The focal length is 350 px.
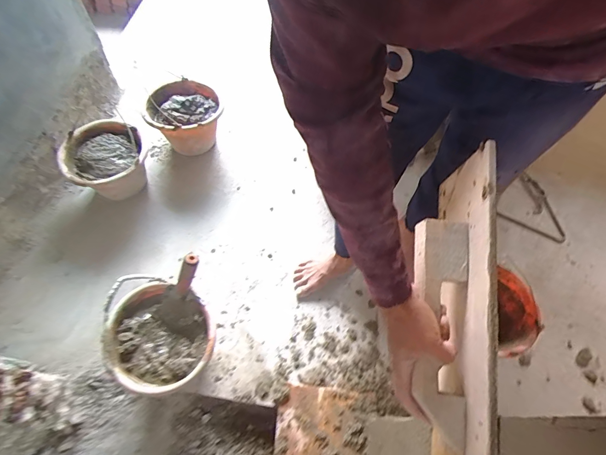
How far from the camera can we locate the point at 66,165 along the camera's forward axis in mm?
958

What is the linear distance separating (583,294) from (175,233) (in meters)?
1.25

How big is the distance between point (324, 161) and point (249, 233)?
770 mm

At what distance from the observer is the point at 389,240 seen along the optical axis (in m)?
0.40

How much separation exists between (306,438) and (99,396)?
0.52 meters

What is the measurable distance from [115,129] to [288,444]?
100.8 cm

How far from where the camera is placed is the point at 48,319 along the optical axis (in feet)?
3.05

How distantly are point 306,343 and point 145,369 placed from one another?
0.41 metres

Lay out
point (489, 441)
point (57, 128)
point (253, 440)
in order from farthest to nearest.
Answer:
point (57, 128) → point (253, 440) → point (489, 441)

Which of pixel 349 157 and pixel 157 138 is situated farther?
pixel 157 138

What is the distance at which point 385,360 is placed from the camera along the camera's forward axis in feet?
3.15

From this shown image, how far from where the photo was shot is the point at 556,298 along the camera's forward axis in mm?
1055

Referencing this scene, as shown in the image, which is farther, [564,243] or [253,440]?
[564,243]

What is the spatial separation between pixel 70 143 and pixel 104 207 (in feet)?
0.65

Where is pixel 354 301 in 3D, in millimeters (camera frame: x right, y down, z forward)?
(152, 218, 1036)

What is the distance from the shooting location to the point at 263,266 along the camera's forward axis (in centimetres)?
106.6

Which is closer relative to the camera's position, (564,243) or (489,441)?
(489,441)

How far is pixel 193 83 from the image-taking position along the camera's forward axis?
4.017ft

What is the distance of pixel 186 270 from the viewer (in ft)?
2.30

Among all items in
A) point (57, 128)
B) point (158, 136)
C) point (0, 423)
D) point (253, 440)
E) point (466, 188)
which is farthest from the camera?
point (158, 136)

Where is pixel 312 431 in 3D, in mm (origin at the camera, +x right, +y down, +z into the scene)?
(24, 500, 861)

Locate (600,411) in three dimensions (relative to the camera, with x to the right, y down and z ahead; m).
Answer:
(0.778, 0.479, 0.919)

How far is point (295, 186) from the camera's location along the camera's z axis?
3.933ft
